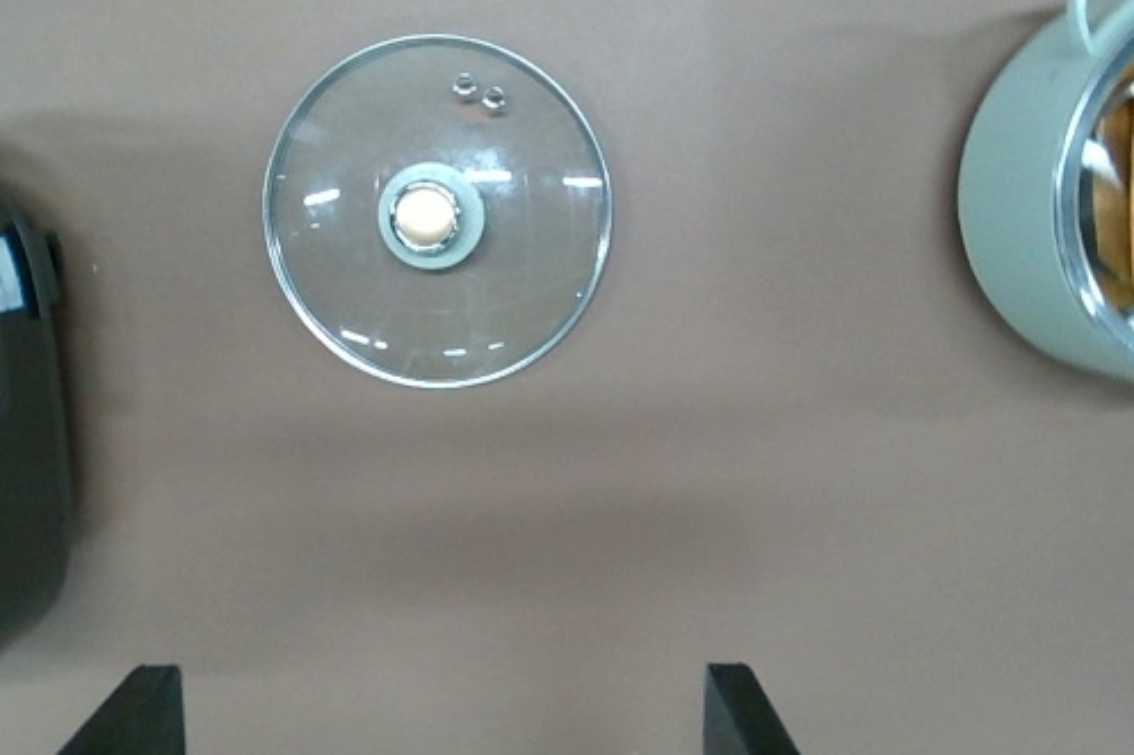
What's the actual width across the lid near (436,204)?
9.5 in.

